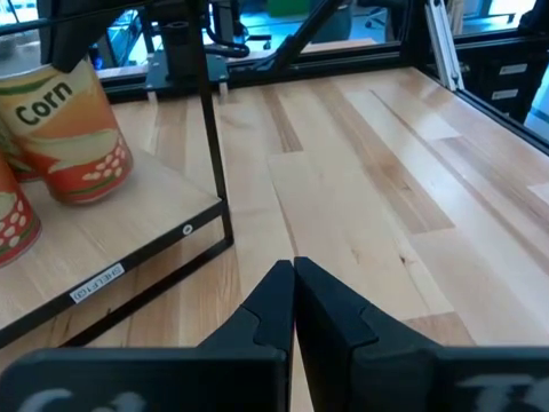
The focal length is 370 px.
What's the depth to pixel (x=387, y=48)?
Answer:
61.8 cm
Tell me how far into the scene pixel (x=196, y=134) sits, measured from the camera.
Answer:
45.5 cm
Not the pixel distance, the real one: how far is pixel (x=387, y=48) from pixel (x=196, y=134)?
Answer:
36.7 cm
